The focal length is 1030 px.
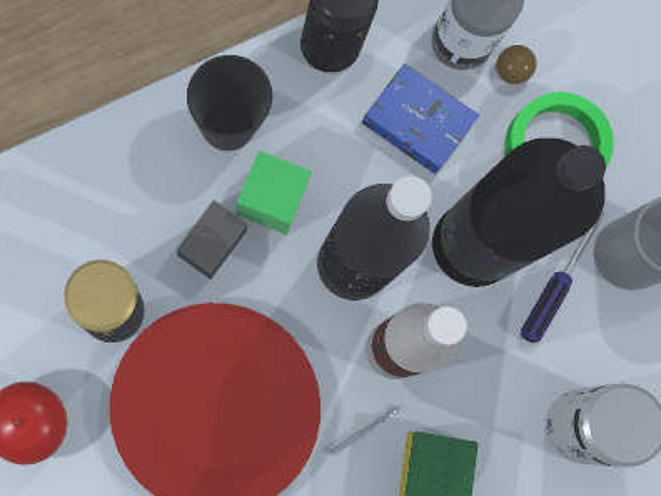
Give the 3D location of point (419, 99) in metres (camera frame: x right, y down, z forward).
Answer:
(0.088, -0.150, 1.079)

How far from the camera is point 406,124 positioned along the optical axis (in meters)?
1.07

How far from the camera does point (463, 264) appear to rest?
101.0 centimetres

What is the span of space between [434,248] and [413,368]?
19.0 centimetres

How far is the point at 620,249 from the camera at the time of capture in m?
1.03

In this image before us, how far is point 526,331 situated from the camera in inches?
41.63

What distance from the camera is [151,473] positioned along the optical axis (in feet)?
3.26

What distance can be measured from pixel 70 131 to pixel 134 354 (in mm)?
247

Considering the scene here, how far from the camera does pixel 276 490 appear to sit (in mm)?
1001

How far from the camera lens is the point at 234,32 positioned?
1.78 m

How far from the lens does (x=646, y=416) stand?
3.151 feet

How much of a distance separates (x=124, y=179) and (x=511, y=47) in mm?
416

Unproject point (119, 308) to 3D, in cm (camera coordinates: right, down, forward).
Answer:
(-18.9, 5.4, 91.1)
